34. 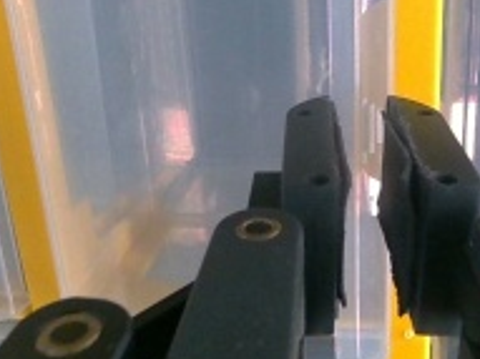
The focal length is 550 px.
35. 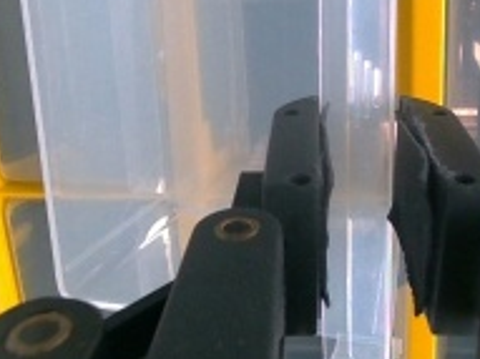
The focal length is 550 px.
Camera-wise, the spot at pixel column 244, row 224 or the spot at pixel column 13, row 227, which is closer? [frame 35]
spot at pixel column 244, row 224
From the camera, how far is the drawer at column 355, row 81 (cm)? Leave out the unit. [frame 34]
9.7
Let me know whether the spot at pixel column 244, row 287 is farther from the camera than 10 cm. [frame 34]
no
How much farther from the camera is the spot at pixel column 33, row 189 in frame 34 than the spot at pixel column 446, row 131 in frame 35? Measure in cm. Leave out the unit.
5.4
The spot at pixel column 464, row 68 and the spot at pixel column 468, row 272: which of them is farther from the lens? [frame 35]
spot at pixel column 464, row 68
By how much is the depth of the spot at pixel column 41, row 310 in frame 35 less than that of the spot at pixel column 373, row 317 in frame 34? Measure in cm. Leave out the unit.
5.1
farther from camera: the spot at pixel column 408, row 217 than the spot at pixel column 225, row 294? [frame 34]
yes
